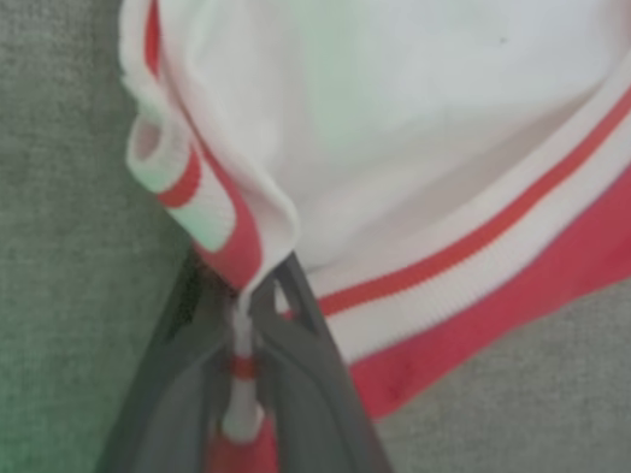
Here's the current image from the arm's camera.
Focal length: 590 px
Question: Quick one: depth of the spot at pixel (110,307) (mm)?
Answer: 87 millimetres.

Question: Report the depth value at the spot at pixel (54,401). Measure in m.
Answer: 0.08 metres.

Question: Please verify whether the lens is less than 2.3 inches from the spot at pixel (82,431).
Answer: Nope.

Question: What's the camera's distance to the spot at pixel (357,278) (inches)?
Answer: 4 inches.

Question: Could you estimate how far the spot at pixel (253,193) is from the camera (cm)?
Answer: 9 centimetres.

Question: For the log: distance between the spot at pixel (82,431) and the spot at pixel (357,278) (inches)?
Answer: 2 inches.

